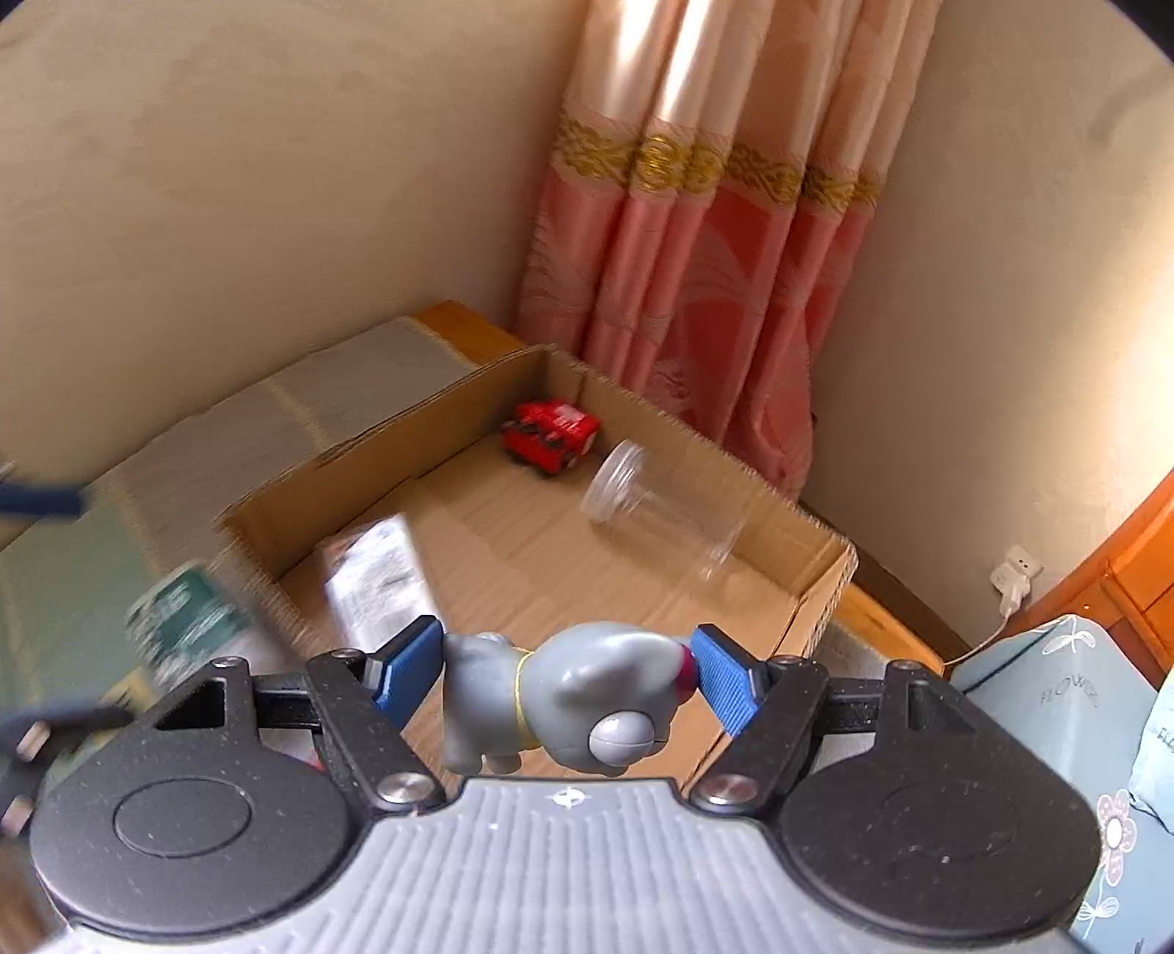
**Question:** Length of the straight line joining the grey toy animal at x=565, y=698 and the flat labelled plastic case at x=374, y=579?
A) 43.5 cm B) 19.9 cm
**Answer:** B

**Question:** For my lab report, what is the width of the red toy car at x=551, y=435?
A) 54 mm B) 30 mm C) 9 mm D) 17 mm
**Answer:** A

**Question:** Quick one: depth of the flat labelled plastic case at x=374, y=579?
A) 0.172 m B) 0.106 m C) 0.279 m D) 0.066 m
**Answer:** C

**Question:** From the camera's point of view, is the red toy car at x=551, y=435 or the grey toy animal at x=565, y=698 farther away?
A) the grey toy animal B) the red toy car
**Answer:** B

